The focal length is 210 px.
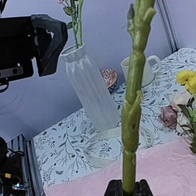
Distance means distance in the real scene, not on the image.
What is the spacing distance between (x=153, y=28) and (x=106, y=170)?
61.3cm

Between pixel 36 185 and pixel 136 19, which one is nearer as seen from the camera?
pixel 136 19

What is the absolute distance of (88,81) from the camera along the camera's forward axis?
0.504 m

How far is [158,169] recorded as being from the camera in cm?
39.0

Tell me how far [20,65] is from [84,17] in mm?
547

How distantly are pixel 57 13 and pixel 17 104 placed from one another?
34.8cm

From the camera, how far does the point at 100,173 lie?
45.5 centimetres

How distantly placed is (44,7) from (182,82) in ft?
1.630

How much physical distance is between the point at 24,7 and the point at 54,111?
15.36 inches

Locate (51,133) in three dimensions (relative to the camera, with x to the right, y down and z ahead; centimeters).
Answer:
(-15.5, 12.0, 68.6)

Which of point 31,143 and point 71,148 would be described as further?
point 31,143

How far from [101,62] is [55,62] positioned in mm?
604

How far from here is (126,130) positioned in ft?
0.250

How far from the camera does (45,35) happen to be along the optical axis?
0.206m

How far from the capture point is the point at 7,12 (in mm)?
610

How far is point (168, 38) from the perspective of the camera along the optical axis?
33.39 inches

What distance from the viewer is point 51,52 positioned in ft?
0.584

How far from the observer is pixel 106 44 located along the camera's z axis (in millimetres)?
772

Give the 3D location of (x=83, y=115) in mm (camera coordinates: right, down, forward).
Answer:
(-48, 58, 701)

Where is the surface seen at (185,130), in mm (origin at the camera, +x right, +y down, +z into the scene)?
(190, 75, 430)

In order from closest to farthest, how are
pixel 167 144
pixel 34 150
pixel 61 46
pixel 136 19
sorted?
pixel 136 19, pixel 61 46, pixel 167 144, pixel 34 150

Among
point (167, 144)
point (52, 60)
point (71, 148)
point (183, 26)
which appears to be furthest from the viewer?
point (183, 26)
